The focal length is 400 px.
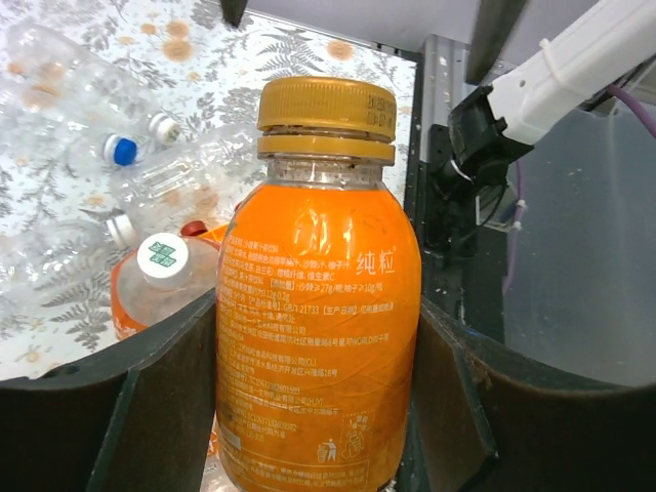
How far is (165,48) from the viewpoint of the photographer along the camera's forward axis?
0.552 metres

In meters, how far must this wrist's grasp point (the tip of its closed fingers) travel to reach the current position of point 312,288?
0.055

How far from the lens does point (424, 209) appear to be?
52.9 centimetres

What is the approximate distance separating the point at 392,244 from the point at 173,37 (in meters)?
0.592

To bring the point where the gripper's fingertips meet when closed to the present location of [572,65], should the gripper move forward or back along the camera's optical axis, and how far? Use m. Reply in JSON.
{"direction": "forward", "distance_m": 0.188}

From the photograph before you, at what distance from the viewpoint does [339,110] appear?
0.324 ft

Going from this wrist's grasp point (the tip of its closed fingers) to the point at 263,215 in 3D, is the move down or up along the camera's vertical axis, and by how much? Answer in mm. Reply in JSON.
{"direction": "up", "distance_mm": 27}

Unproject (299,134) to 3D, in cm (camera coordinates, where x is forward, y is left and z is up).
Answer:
(10.4, 0.5, 3.0)

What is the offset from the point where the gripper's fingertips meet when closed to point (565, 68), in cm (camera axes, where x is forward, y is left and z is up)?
(19.3, -21.3, 17.4)

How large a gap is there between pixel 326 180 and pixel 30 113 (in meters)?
0.529

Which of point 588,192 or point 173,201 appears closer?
point 173,201

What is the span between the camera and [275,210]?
102 millimetres

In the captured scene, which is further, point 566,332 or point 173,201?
point 566,332

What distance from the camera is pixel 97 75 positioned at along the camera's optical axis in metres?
0.513

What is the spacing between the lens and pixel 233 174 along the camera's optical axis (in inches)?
18.40

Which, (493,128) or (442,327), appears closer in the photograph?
(442,327)

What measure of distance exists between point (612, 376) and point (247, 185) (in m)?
0.506

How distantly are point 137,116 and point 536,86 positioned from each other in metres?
0.440

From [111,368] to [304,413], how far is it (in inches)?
1.84

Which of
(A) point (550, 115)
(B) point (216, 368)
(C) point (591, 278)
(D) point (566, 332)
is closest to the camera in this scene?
(B) point (216, 368)

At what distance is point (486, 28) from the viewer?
119 millimetres

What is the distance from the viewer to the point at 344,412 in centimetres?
6.5

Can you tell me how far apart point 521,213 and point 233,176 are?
392 millimetres

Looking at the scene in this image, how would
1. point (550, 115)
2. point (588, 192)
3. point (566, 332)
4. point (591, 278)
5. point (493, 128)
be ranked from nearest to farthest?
point (550, 115) < point (493, 128) < point (566, 332) < point (591, 278) < point (588, 192)

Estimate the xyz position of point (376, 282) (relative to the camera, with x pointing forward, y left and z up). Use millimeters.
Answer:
(99, -14, -8)

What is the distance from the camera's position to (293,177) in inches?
4.13

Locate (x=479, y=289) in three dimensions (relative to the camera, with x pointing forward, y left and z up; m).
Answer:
(0.498, -0.198, -0.049)
